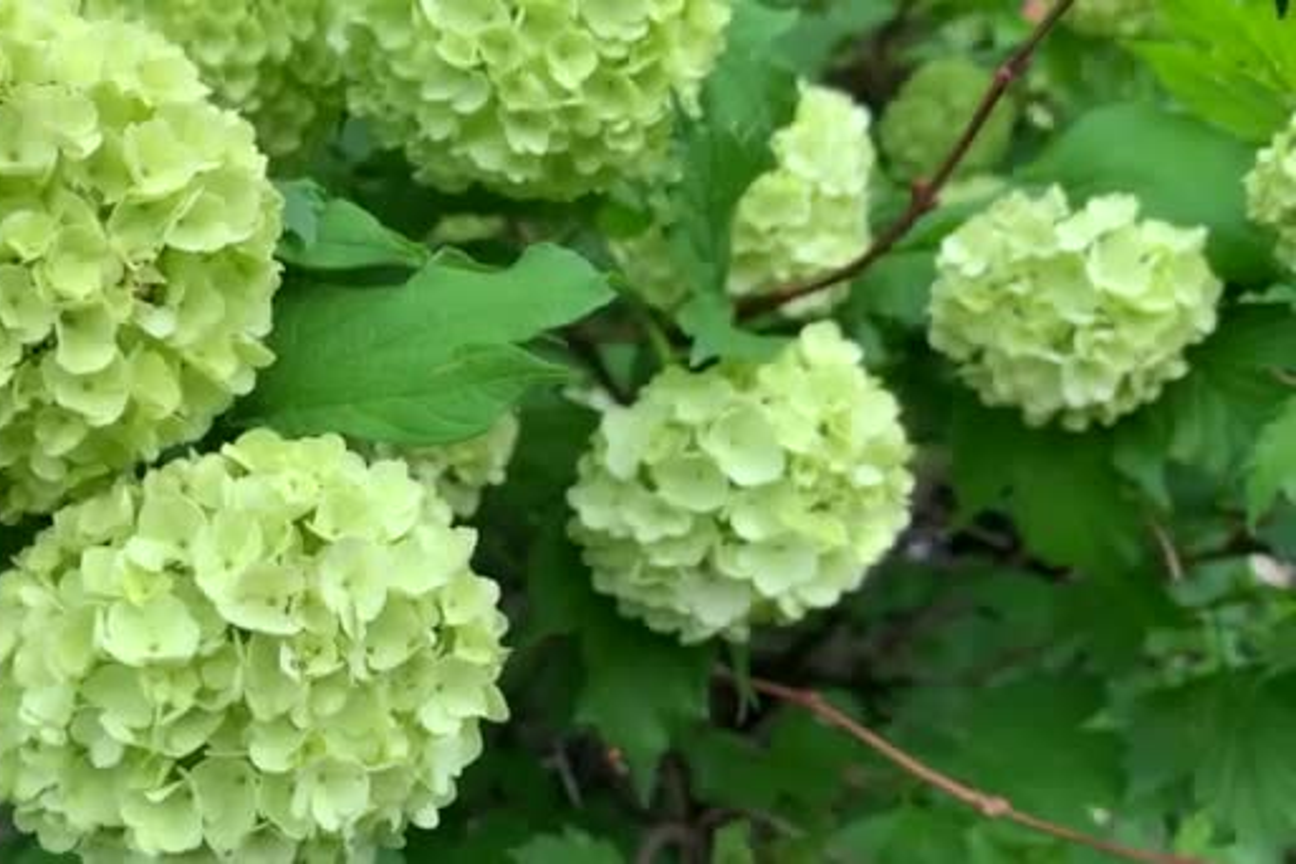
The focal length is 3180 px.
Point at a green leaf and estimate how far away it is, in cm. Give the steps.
Position in the image: (420, 349)
Edges: (246, 400), (612, 294)
Span in the image = √((612 − 246)² + (400 − 294)²) = 381 px
Physical span ≈ 7.5 cm
Depth = focal length × physical span ÷ span in the image = 3180 × 7.5 ÷ 381 = 62.6 cm
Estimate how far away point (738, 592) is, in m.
0.728
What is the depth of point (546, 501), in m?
0.792
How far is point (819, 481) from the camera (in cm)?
72.5
